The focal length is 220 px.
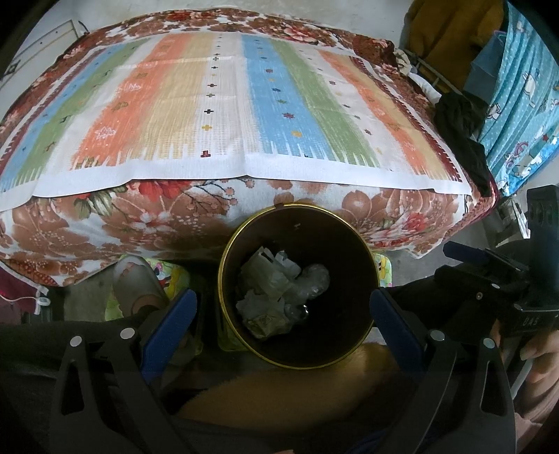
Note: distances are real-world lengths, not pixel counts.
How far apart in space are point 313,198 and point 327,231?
0.075 metres

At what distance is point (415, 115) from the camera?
2.018 ft

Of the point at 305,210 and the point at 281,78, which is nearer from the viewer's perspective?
the point at 305,210

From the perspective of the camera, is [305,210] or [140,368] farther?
[305,210]

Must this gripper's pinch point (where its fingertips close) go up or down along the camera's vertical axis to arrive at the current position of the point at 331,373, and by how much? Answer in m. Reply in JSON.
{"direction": "down", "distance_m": 0.183}

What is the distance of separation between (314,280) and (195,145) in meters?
0.332

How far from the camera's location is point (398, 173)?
38.4cm

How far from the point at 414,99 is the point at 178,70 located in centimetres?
99.3

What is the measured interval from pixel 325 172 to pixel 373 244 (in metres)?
0.407

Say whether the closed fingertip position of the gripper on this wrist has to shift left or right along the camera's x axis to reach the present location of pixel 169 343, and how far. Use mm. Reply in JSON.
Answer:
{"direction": "left", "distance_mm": 49}

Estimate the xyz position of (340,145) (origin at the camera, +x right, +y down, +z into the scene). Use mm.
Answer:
(103, -154, 352)

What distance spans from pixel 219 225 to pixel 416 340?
292mm

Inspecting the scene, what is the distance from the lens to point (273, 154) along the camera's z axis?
0.955 ft

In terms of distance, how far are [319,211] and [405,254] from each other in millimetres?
949

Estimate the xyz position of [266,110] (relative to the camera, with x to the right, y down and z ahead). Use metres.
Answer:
(-0.029, -0.219, 0.347)

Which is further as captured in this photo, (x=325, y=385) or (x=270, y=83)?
(x=270, y=83)

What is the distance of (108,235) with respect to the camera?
267mm

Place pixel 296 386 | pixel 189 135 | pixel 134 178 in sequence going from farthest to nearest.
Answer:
pixel 189 135
pixel 296 386
pixel 134 178

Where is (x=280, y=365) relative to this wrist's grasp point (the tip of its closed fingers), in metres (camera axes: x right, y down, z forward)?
(-0.003, 0.134, 0.101)

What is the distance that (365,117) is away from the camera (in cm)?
46.0

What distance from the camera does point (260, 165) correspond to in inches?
11.03

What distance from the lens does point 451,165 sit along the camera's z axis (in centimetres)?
49.1

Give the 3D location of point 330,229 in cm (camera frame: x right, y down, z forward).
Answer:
(8.3, -0.3, 36.8)

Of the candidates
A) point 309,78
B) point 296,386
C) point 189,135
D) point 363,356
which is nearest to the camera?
point 296,386

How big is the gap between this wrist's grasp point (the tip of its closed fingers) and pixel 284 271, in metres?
0.307

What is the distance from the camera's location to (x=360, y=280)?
35.0 cm

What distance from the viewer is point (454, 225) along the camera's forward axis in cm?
54.6
